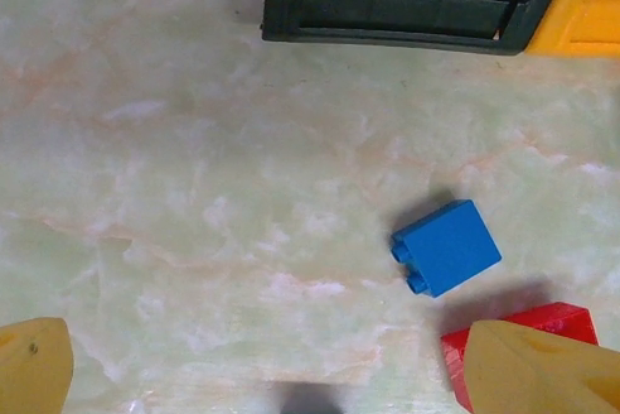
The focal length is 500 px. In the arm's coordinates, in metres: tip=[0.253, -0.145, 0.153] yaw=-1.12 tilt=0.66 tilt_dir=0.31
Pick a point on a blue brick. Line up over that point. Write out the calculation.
Blue brick: at (445, 244)
Going straight down, the gripper lands at: (235, 263)
Offset right in the picture ≈ 0.096 m
Offset up in the picture ≈ 0.012 m
Picture right, in the arm's axes = (cos(yaw), sin(yaw)) = (cos(-1.12), sin(-1.12)) = (0.436, -0.900)
Picture up, in the arm's axes = (-sin(yaw), cos(yaw)) = (0.900, 0.436)
Move = offset right * picture right + offset up * picture up = 0.096 * (0.436, -0.900) + 0.012 * (0.900, 0.436) = (0.053, -0.081) m
New position = tip + move = (0.253, -0.145) + (0.053, -0.081) = (0.306, -0.226) m
Distance to move = sqrt(0.053^2 + (-0.081)^2) = 0.097 m
Lined up before moving (within 0.02 m)? 0.097 >= 0.02, so no
